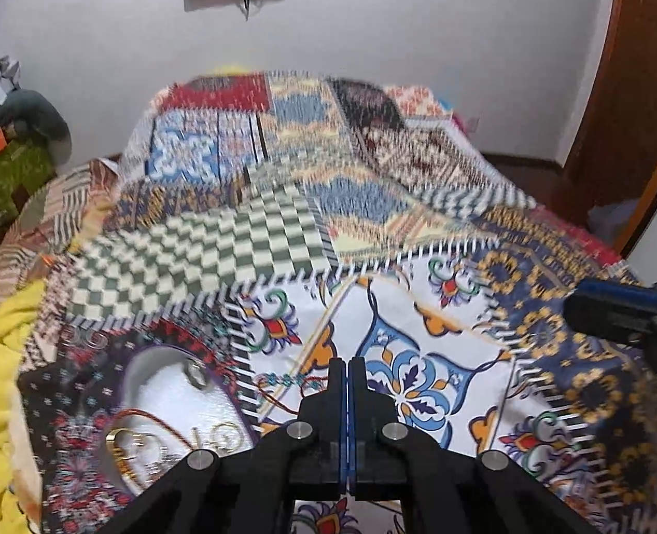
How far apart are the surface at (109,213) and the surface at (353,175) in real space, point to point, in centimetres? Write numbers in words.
Forty-two centimetres
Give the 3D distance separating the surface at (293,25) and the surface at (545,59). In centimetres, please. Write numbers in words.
One hundred forty-three centimetres
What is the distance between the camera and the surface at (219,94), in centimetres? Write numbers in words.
Fifty-nine centimetres
